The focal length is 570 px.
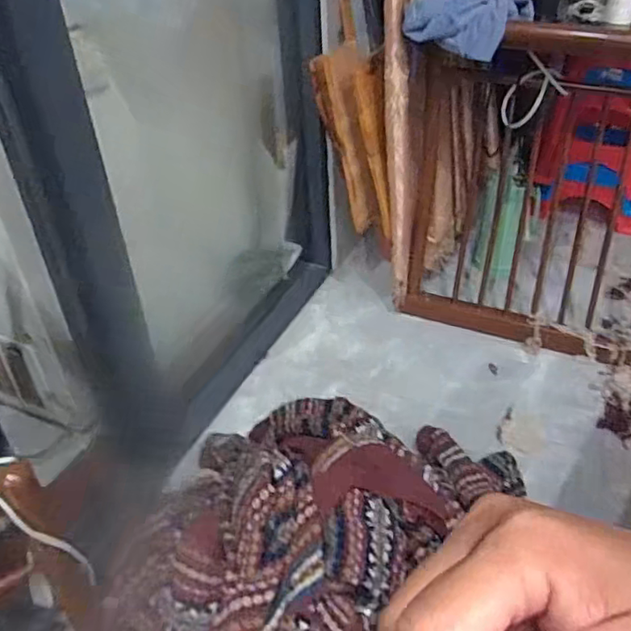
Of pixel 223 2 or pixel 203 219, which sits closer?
pixel 223 2

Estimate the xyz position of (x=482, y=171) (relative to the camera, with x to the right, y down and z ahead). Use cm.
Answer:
(40.6, -35.2, 132.6)

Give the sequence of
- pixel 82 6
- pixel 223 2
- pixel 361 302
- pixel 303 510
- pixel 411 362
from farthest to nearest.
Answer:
pixel 361 302 > pixel 411 362 > pixel 223 2 > pixel 82 6 > pixel 303 510

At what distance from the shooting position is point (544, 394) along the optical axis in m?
1.14

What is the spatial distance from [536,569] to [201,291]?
126.1 cm

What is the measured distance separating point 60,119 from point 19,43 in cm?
9.4

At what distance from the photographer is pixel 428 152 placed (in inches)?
47.67

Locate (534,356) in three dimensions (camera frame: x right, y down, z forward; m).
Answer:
(0.473, 0.088, 1.205)

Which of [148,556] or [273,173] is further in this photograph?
[273,173]

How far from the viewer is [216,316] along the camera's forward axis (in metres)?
1.41

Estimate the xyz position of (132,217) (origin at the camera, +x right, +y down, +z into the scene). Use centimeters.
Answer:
(-36.4, -20.2, 118.7)

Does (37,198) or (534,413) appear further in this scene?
(534,413)

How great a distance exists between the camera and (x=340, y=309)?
55.10 inches

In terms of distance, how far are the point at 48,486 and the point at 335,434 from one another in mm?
582

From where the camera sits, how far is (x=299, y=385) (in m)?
1.25

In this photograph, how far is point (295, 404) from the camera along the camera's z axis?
1.06 metres

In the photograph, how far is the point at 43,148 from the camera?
0.76 m

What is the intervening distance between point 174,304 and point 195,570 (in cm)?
71.7

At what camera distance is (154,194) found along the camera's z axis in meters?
1.25

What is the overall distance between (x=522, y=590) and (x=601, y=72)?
4.796 feet

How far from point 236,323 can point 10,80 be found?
0.79 m

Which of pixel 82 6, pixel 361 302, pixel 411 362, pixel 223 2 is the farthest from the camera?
pixel 361 302

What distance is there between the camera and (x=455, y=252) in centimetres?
138.3
